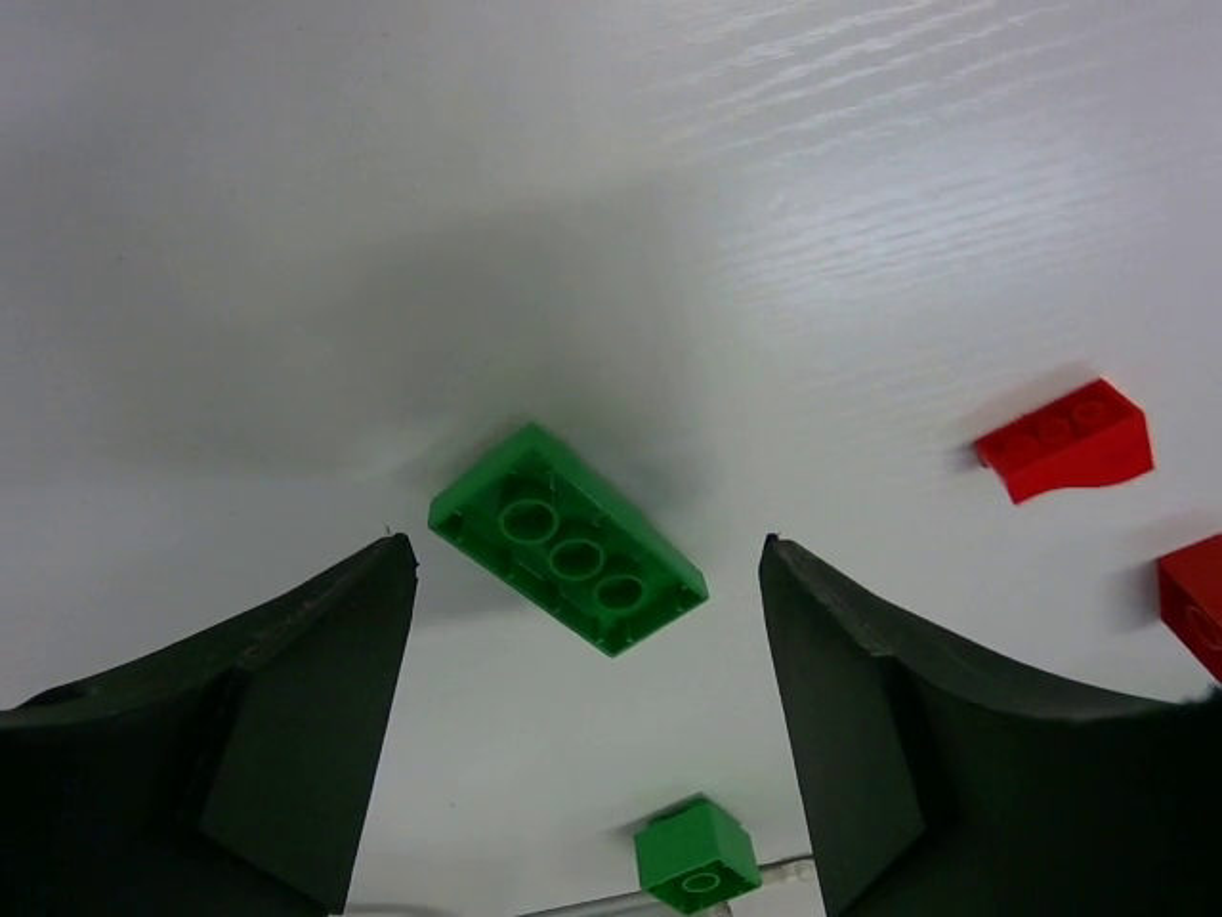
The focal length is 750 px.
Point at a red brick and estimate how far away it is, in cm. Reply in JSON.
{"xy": [1066, 440], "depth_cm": 16.9}
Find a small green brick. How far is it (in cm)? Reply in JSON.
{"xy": [697, 851], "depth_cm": 24.9}
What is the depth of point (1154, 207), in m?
0.149
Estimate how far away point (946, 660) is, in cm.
8.3
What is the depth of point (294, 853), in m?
0.095
